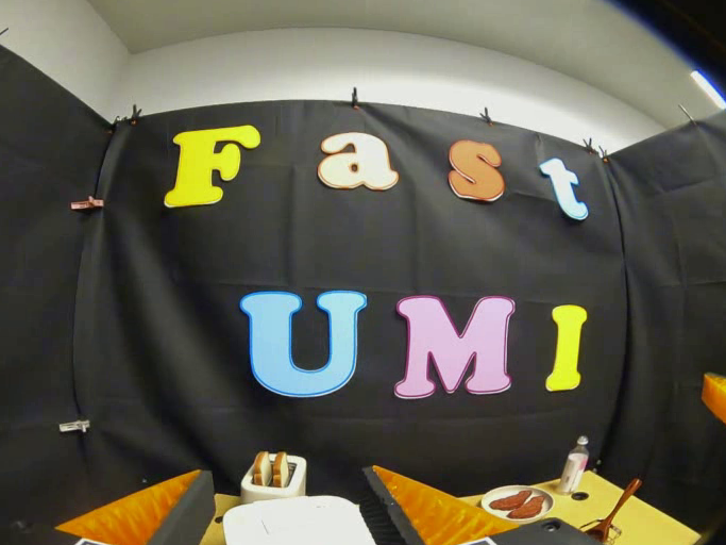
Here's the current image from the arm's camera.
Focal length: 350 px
- Distance from camera to point 423,458: does it exceed 0.32 m? Reply YES or NO.
= YES
- how far away is point 281,337 from point 388,267
[metres] Digits only.
= 0.354
- Please tell me the depth of point 281,337 as seen from the camera. [metres] Digits only.
= 0.834
- Point 38,215 and point 290,341: distance (metres)? Digits only.
= 0.803
- Estimate how far from the lens point 388,267 is. [metres] Digits only.
= 0.917
- Which is farther away in this picture, point 533,126 or point 290,341?
= point 533,126
- Depth of point 38,215 from the viewer (metres)? Digits only.
= 0.579
- Tell me how far it is between point 183,213 and point 533,126. [metres] Digits only.
= 1.393
